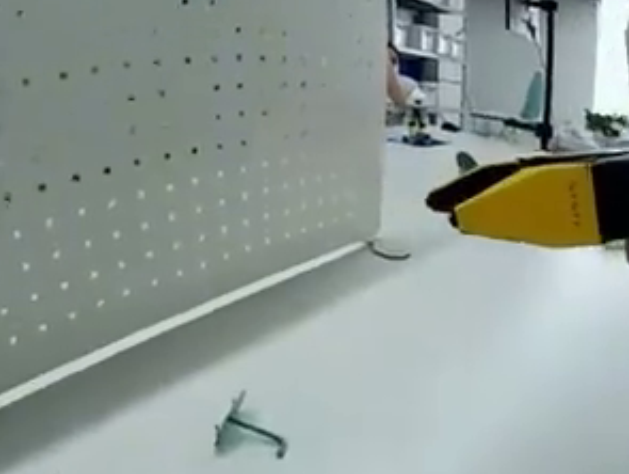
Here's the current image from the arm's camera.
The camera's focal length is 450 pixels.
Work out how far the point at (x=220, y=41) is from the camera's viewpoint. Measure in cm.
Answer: 35.1 cm
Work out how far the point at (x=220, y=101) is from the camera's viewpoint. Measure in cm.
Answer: 36.7 cm
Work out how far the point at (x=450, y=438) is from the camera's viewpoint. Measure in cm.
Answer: 27.0 cm
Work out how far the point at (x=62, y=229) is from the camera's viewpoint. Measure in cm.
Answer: 29.1 cm
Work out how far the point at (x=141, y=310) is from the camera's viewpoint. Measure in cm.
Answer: 35.9 cm
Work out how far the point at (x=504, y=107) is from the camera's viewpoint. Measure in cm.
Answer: 464.9 cm
